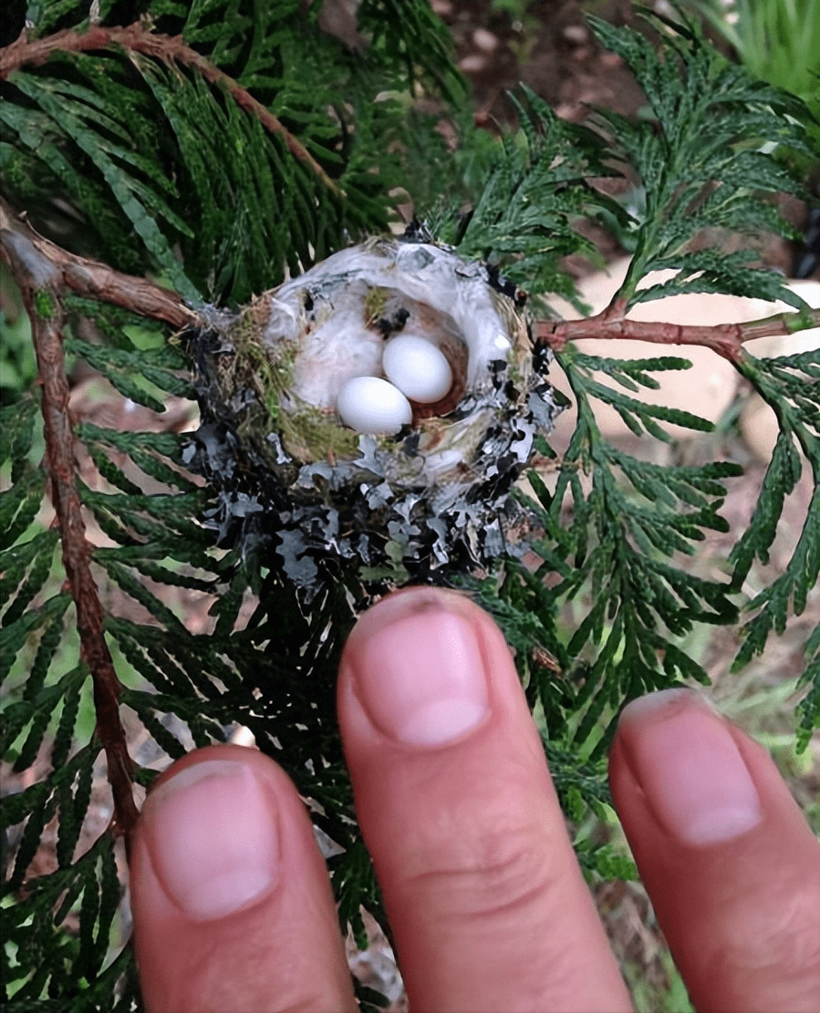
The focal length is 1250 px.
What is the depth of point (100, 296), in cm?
16.9
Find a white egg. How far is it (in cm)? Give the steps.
Location: (373, 405)
Opposite edges: (338, 395), (411, 418)
Size in pixels = sqrt((411 - 338)^2 + (418 - 395)^2) = 77 px
True size: about 1.2 cm
Distance = focal length * true size / size in pixels = 1250 * 1.2 / 77 = 19.5 cm
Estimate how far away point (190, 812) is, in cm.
14.2
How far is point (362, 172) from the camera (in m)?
0.223
